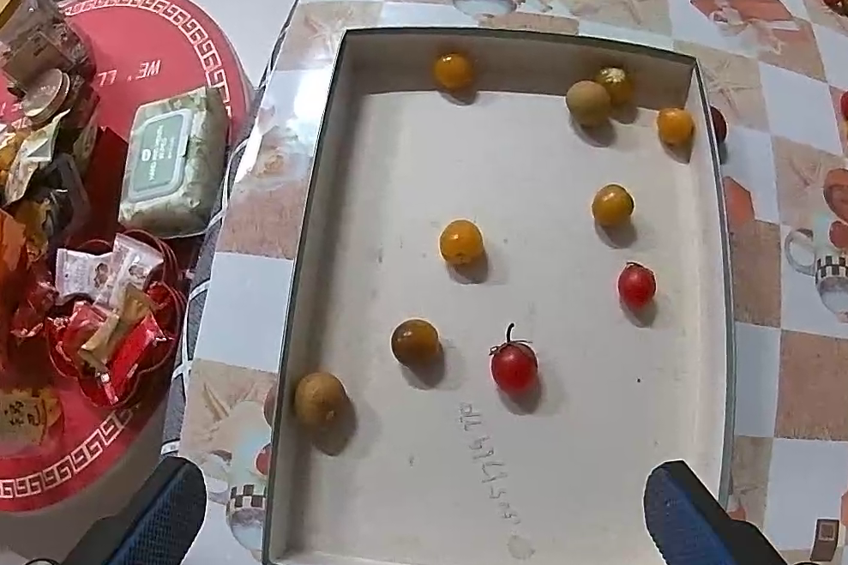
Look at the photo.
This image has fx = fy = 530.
Operator: Would the brown round fruit at (319, 399) lead if the jar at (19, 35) and the brown round fruit at (319, 399) got reeled in toward the camera together?
A) yes
B) no
Robot: A) yes
Operator: If tape were laid horizontally from the left edge of the picture, which would it reach only using more tape, the jar or the brown round fruit at (319, 399)?
A) the brown round fruit
B) the jar
Robot: A) the brown round fruit
Operator: Were the wrist camera rolled upside down about its lens axis, would the brown round fruit at (319, 399) show up to the left or right of the jar?
A) right
B) left
Robot: B) left
Operator: A robot must reject the incorrect claim about distance to the camera. Which does it reject: the brown round fruit at (319, 399) is nearer or the jar is nearer?
A) the brown round fruit is nearer
B) the jar is nearer
Robot: B) the jar is nearer
